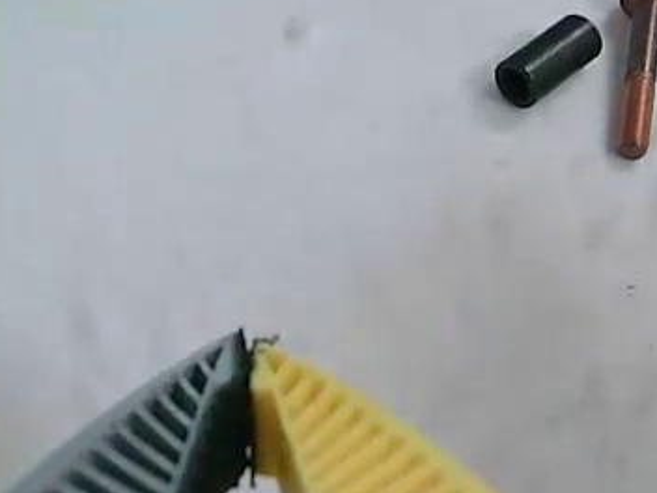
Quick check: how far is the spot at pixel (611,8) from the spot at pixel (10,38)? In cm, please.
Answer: 22.8 cm
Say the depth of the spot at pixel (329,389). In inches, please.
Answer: 4.7 in
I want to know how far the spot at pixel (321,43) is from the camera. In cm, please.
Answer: 30.5 cm
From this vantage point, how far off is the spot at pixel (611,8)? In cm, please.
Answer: 31.1 cm
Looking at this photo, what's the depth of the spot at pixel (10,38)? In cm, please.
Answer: 31.7 cm
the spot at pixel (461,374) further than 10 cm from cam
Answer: yes
